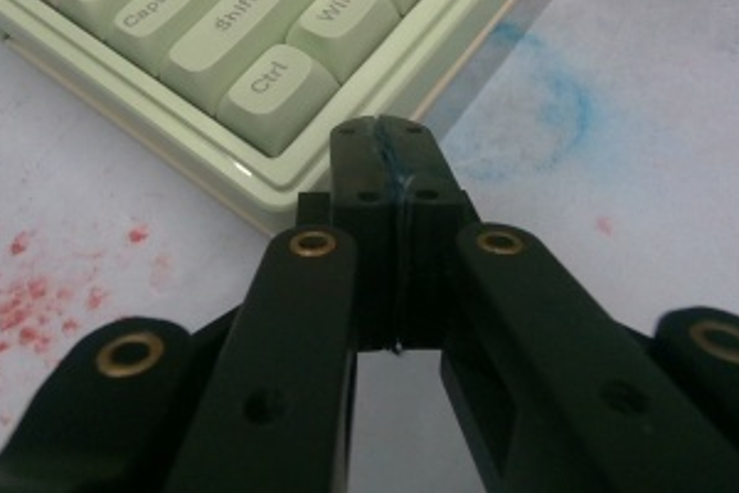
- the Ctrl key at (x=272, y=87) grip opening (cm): 2.3
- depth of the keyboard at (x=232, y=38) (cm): 11.8
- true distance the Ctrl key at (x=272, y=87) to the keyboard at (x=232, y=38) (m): 0.016
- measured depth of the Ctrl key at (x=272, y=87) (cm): 11.2
